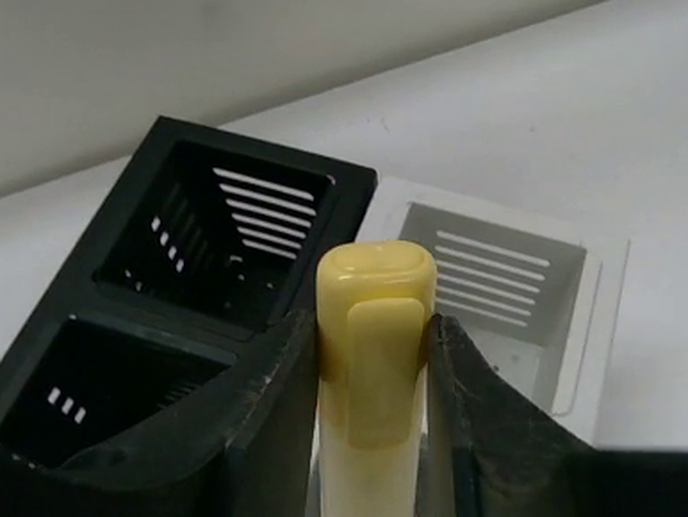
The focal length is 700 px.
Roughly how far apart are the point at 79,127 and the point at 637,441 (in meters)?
0.377

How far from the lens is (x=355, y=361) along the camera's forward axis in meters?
0.134

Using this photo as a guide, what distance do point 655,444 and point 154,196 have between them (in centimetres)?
28.0

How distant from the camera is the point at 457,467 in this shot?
0.233 ft

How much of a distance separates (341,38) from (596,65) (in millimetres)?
185

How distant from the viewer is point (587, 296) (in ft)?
0.856

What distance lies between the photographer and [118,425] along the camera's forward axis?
1.098ft

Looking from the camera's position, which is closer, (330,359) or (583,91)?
(330,359)

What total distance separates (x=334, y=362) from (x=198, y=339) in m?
0.140

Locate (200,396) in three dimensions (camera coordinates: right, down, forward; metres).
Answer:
(-0.020, 0.019, 0.099)

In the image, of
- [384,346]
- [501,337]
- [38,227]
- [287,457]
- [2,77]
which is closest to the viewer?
[287,457]

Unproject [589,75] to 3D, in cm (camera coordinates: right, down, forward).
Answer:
(17.5, -13.1, 48.3)

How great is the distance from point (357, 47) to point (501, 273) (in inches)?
9.20

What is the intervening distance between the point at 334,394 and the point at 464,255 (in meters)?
0.177

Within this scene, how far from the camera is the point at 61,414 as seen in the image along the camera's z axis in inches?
11.35

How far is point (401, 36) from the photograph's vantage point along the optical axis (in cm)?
48.1

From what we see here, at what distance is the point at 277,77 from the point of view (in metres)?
0.471

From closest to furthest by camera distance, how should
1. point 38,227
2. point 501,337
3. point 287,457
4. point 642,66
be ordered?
point 287,457 → point 501,337 → point 38,227 → point 642,66

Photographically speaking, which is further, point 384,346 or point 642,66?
point 642,66

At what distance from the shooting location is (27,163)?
0.455 metres

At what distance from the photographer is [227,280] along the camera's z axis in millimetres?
398

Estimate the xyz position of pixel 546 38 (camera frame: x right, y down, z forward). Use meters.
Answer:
(0.150, -0.163, 0.503)

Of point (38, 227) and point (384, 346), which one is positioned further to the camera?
point (38, 227)
